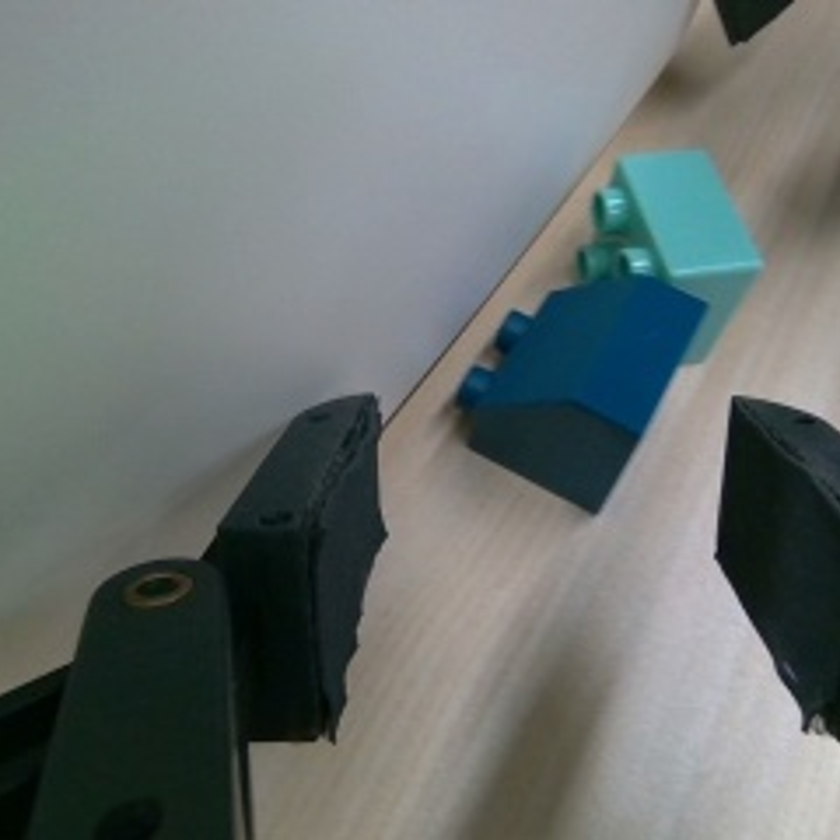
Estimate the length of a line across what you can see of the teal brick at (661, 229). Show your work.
Actual size ≈ 3.4 cm
Edges: (607, 186), (744, 295)
Size in the image = √((744 - 607)² + (295 - 186)²) = 175 px
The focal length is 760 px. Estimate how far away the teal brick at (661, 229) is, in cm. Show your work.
Depth = focal length × actual size / size in the image = 760 × 3.4 / 175 = 14.8 cm
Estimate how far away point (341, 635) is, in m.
0.08
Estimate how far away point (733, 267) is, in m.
0.14
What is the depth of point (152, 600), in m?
0.07
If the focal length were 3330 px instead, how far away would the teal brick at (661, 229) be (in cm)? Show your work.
Depth = focal length × actual size / size in the image = 3330 × 3.4 / 175 = 64.7 cm
